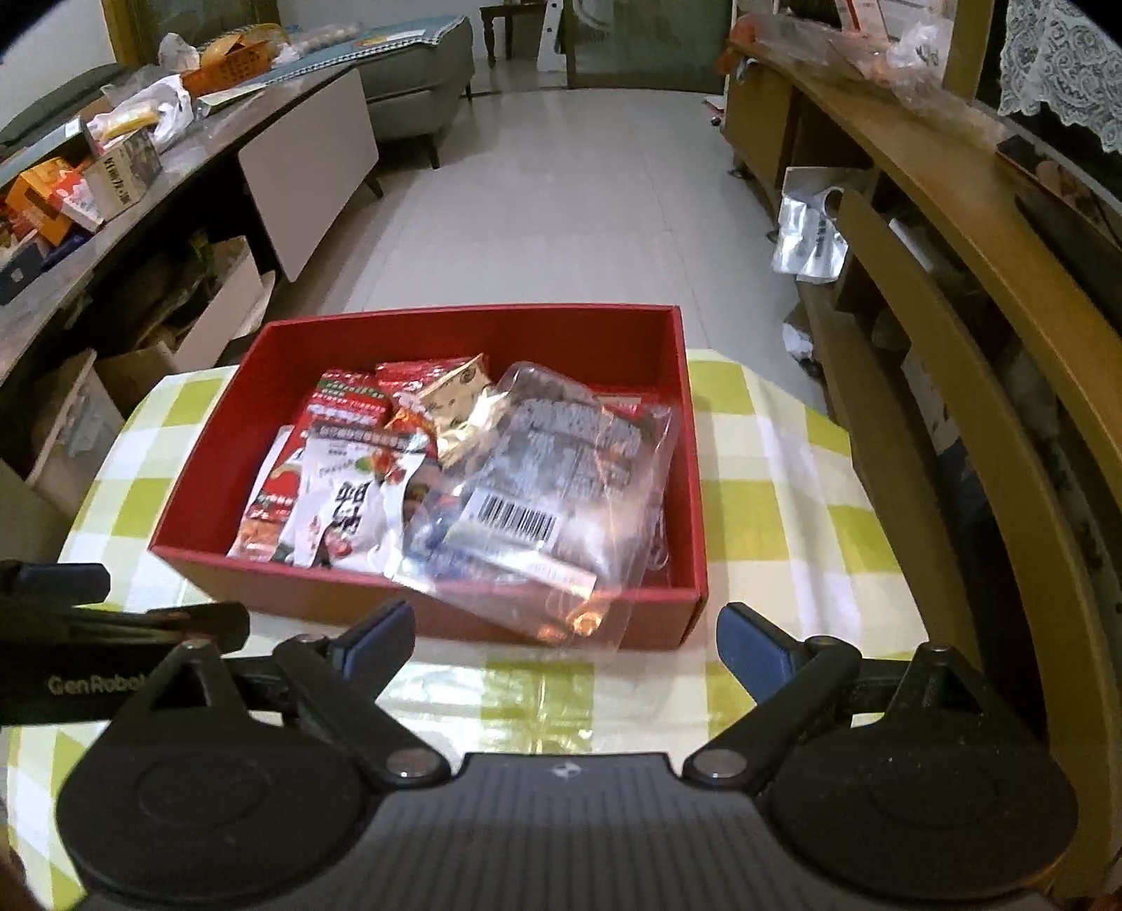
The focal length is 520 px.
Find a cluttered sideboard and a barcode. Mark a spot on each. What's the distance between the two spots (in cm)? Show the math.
Cluttered sideboard: pixel (999, 570), depth ≈ 39.0 cm
Barcode: pixel (527, 523), depth ≈ 20.6 cm
Difference in the image plane ≈ 46.2 cm
Depth difference = 39.0 - 20.6 = 18.4 cm
Distance = sqrt(difference in the image plane^2 + depth difference^2) = sqrt(46.2^2 + 18.4^2) = 49.7 cm
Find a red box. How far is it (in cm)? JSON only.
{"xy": [617, 349], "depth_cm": 32.0}
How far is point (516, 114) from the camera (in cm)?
152.6
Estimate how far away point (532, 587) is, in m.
0.197
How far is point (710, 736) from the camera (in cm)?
22.1
